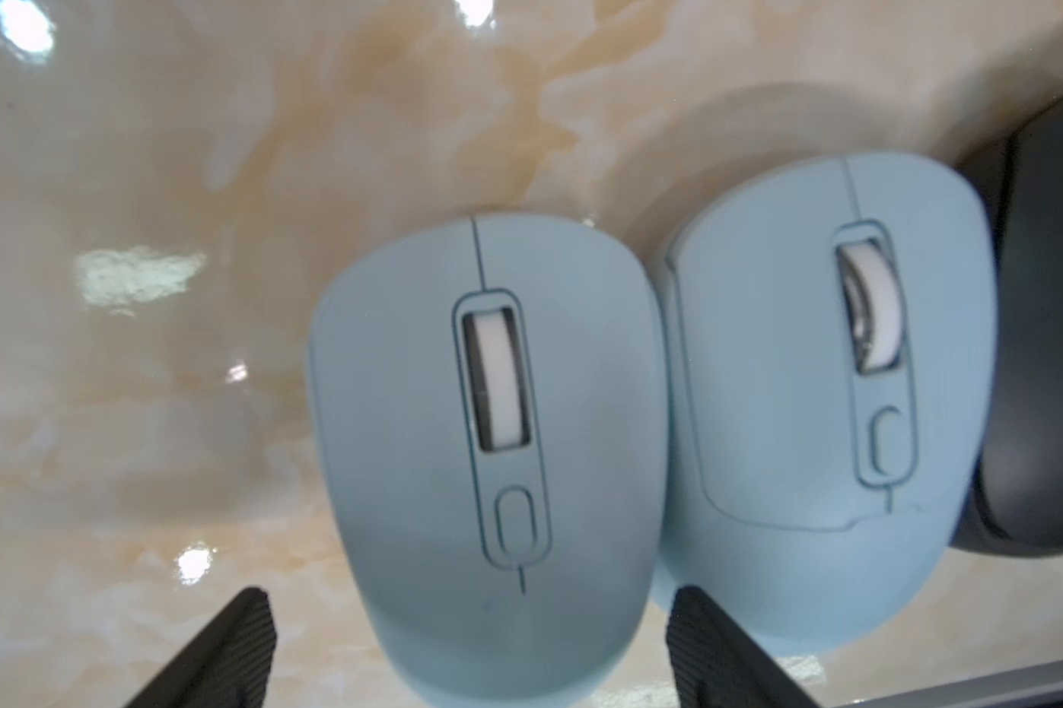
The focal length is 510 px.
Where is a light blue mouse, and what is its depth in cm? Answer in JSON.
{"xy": [488, 373], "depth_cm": 7.7}
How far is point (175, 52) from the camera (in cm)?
7.6
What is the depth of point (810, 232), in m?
0.078
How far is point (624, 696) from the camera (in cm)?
15.5
